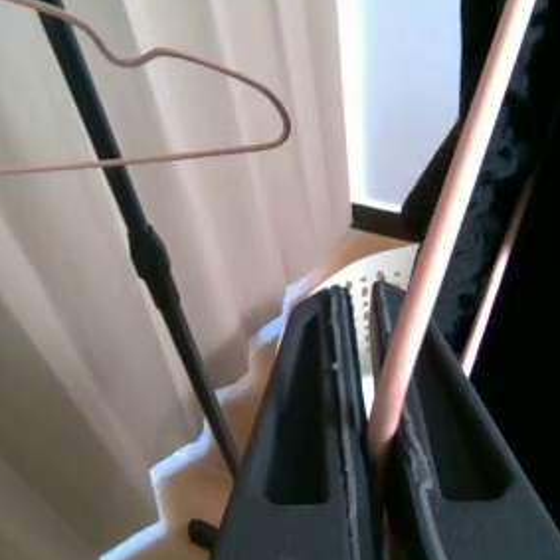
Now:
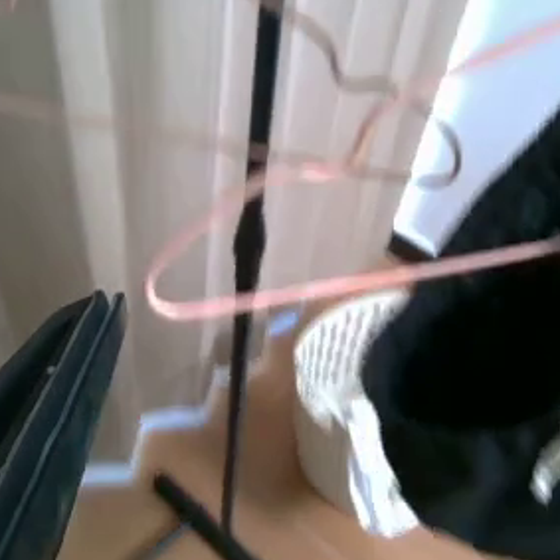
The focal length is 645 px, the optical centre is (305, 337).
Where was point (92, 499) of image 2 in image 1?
out of view
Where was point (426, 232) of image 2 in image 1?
[377, 194]
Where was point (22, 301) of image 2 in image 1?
out of view
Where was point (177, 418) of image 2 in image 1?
[192, 462]
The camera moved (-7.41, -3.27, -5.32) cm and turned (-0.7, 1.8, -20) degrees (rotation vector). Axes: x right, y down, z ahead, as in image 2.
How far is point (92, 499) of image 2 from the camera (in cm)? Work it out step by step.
In image 1: out of view, so can't triangulate
Depth by eye: about 128.8 cm
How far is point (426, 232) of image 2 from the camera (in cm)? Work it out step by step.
In image 1: (377, 194)
Lens distortion: small
Without the rotation = (377, 194) rotated by (0.7, -1.8, 20) degrees = (403, 216)
Disparity in x = 403 - 426 = -23 px
Pixels from centre = 403 - 305 = 98 px
Depth = (focal length * move right - pixels from centre * move ahead) / disparity = (645 * (-7.41) - 98 * (-5.32)) / (-23) = (-4779.45 - (-521.36)) / (-23) = -4258.09 / (-23) = 185.1 cm
